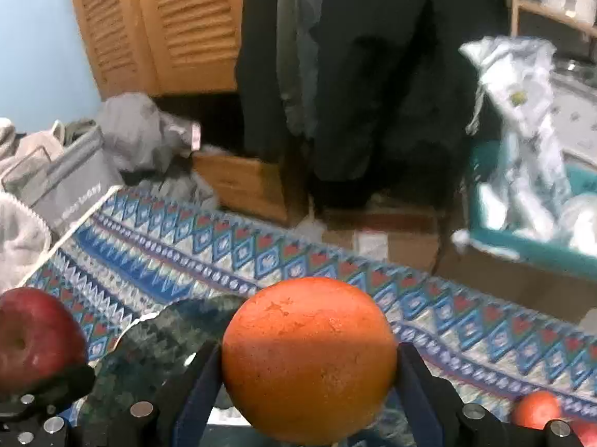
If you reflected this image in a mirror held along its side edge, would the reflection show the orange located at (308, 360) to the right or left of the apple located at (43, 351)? left
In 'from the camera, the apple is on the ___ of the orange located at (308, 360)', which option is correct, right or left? left
